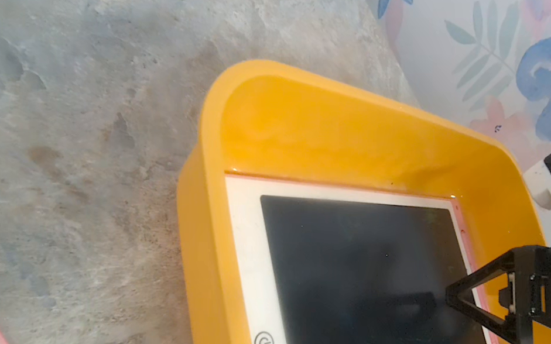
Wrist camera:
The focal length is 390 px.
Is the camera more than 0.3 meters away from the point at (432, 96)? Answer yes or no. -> Yes
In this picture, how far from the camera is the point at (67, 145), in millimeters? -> 208 millimeters.
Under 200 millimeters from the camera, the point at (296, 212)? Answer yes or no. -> No
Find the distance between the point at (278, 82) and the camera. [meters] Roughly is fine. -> 0.20 meters.
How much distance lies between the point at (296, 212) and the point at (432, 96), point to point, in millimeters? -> Estimated: 339 millimeters.
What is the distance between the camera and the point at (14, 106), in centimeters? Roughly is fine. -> I'd say 20 centimeters.
